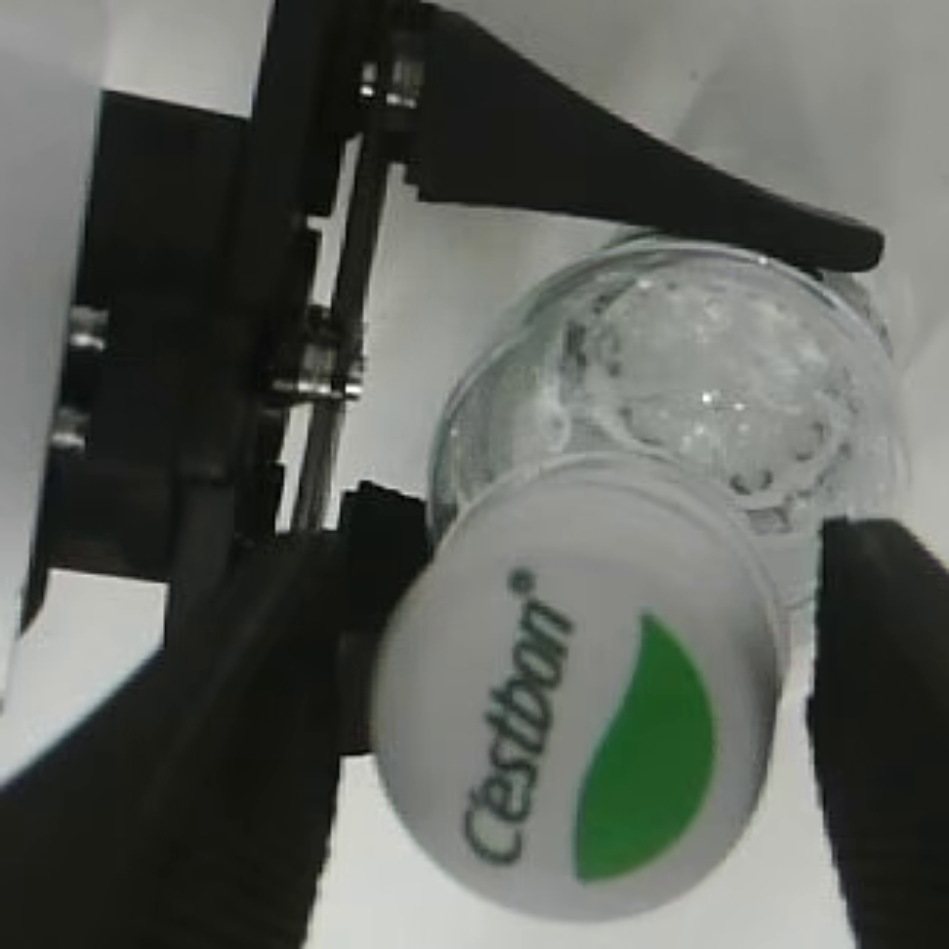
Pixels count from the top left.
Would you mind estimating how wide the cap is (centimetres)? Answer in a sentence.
From the image, the width of the cap is estimated at 3.1 centimeters.
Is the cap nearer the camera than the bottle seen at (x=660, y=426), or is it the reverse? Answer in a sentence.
Of the cap and the bottle seen at (x=660, y=426), the shallower in depth is the cap.
